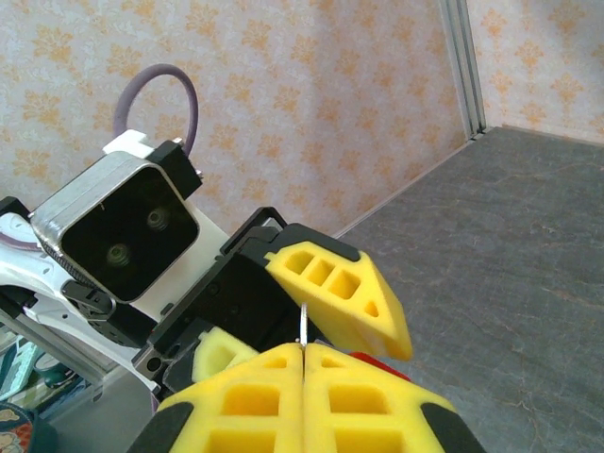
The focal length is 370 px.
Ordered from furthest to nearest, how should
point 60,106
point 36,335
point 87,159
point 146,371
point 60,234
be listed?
1. point 36,335
2. point 87,159
3. point 60,106
4. point 146,371
5. point 60,234

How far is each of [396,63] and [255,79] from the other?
30.9 centimetres

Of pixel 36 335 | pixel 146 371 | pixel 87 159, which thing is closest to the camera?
pixel 146 371

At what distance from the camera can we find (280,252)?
158mm

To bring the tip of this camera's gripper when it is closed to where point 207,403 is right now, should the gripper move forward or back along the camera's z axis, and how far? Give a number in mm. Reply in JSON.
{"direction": "back", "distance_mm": 29}

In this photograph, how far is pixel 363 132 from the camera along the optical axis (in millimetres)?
803

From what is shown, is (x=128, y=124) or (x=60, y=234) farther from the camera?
(x=128, y=124)

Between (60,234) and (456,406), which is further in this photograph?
(456,406)

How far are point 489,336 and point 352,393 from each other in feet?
1.594

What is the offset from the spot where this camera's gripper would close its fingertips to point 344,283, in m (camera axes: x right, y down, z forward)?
(0.015, -0.012, 0.049)

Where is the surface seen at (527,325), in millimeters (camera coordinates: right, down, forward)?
(286, 131, 473)

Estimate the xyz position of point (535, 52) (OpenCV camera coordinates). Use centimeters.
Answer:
(42.7, -31.8, 67.9)

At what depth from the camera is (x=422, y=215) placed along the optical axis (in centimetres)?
72.0

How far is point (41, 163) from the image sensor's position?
0.589m

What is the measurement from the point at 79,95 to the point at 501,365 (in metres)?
0.715

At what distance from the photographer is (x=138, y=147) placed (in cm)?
14.0

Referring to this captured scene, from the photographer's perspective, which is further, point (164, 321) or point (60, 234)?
point (164, 321)

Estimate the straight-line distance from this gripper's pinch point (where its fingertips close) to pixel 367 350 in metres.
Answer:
0.063

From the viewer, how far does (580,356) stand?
1.379ft

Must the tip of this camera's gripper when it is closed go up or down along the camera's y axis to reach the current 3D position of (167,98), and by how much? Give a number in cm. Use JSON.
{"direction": "up", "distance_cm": 24.8}

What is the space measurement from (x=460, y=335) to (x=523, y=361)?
0.080 meters

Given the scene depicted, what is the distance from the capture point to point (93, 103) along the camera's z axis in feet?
1.921

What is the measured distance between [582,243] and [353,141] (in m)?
0.455

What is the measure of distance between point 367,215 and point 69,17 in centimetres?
61.9

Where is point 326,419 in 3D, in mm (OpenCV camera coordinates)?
(3, 32, 60)

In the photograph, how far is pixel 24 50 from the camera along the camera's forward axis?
0.528 metres

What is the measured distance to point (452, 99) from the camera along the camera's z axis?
861 millimetres
